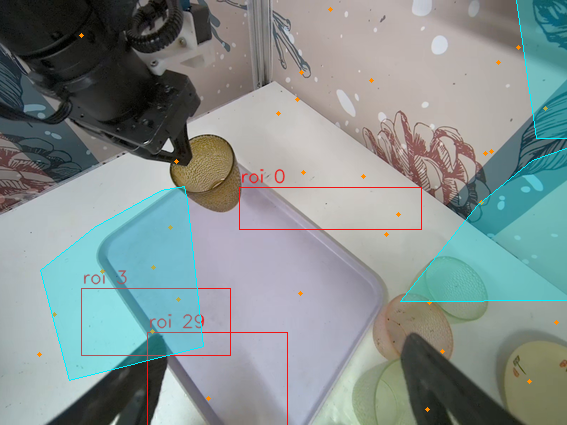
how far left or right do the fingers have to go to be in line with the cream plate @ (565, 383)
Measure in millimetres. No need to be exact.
358 millimeters to the right to line up with the cream plate @ (565, 383).
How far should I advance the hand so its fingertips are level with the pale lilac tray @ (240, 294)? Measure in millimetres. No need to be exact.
Something like 200 millimeters.
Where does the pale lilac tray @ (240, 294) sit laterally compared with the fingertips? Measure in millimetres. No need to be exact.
It comes to 62 millimeters to the left.
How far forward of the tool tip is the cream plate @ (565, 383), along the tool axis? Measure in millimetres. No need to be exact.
About 111 millimeters, forward only.
